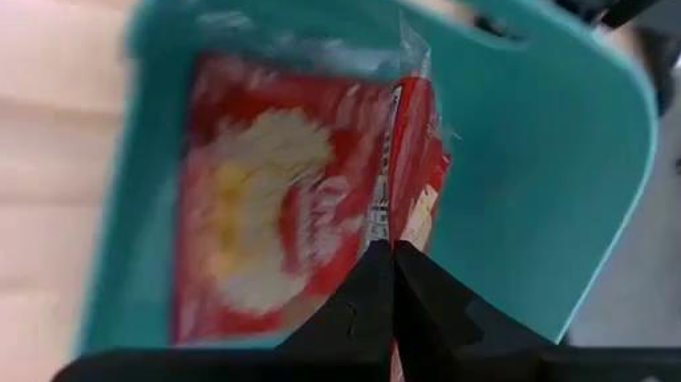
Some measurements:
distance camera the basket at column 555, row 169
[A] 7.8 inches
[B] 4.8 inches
A
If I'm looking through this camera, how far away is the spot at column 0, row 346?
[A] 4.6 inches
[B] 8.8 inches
B
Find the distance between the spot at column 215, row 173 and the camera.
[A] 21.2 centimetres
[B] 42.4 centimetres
A
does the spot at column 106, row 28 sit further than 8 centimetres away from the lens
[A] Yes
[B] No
A
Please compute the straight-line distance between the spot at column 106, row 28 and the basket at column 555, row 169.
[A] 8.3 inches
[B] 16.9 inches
A
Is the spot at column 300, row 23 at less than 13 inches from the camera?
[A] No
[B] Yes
B
